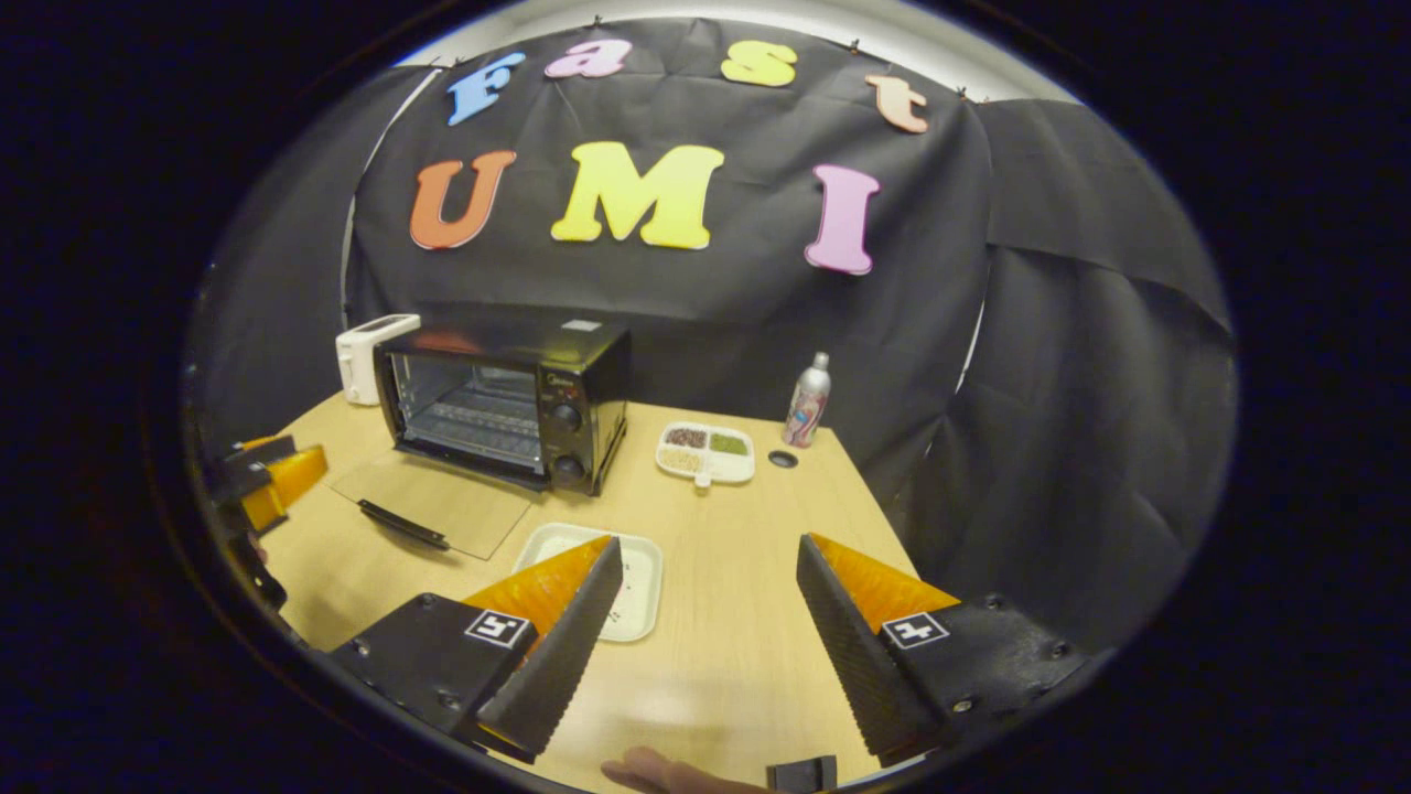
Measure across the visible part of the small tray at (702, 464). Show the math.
Physical size: about 16.3 cm
Edges: (657, 448), (754, 464)
Apparent size = sqrt((754 - 657)^2 + (464 - 448)^2) = 98 px
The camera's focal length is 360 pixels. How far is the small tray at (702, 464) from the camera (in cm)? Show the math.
Depth = focal length * physical size / apparent size = 360 * 16.3 / 98 = 59.9 cm
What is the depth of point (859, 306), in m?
0.725
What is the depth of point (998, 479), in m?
0.596
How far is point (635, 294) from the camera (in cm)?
72.7
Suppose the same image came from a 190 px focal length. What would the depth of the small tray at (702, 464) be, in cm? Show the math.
Depth = focal length * physical size / apparent size = 190 * 16.3 / 98 = 31.6 cm
